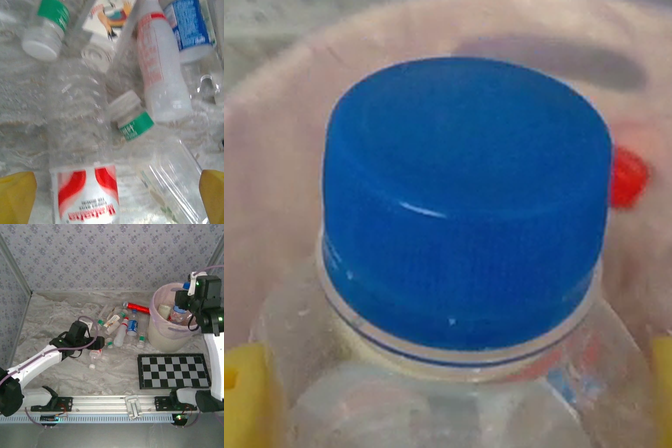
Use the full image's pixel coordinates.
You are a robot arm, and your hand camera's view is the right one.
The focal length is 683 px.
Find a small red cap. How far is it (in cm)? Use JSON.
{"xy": [629, 173], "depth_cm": 33.2}
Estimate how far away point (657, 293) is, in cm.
34.3
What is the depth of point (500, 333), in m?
0.075
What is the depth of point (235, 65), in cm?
63.3
